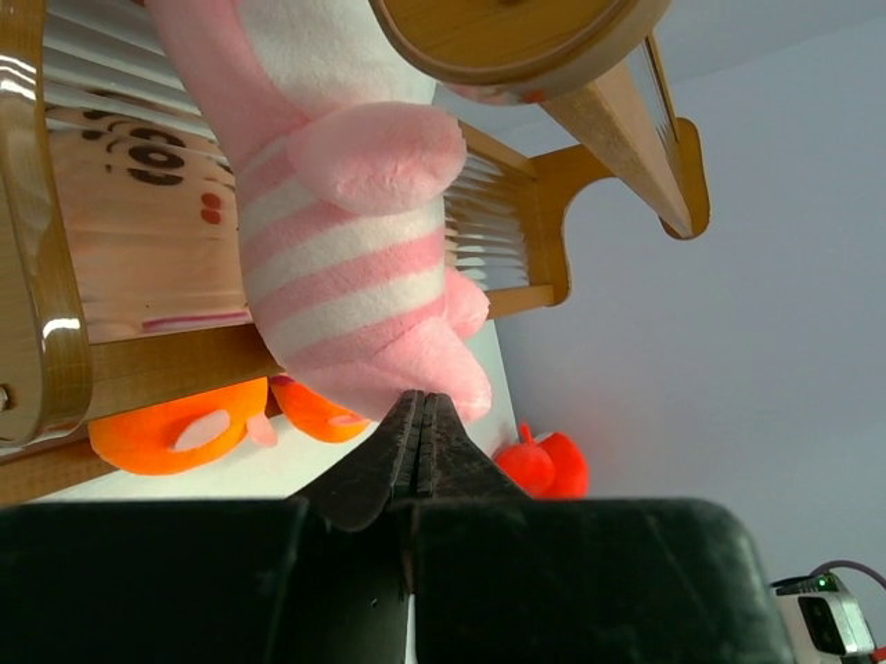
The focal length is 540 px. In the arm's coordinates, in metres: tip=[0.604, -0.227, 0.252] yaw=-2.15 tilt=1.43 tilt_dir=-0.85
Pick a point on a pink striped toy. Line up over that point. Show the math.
Pink striped toy: pixel (339, 148)
Where the gripper would land: (34, 458)
Offset right in the picture ≈ -0.041 m, after correcting for the viewing angle (in raw pixels, the point is right of the landing spot)
Offset up in the picture ≈ 0.054 m
Picture right, in the arm's axes = (cos(yaw), sin(yaw)) = (cos(-2.15), sin(-2.15)) = (-0.547, -0.837)
Picture up, in the arm's axes = (-sin(yaw), cos(yaw)) = (0.837, -0.547)
Move = offset right · picture right + offset up · picture up = -0.041 · (-0.547, -0.837) + 0.054 · (0.837, -0.547) = (0.068, 0.005) m
New position = tip + move = (0.604, -0.227) + (0.068, 0.005) = (0.672, -0.222) m
Length of the move = √(0.068² + 0.005²) = 0.068 m
Already lined up (within 0.02 m)? 0.068 ≥ 0.02, so no
